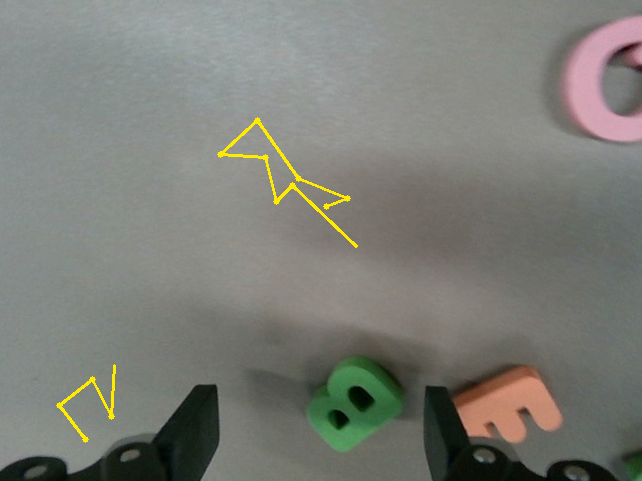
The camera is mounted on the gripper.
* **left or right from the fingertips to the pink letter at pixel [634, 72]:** right
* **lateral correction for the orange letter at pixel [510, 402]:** right
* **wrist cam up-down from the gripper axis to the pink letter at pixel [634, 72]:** up 0.114 metres
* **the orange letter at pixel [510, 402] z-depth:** 0.149 metres
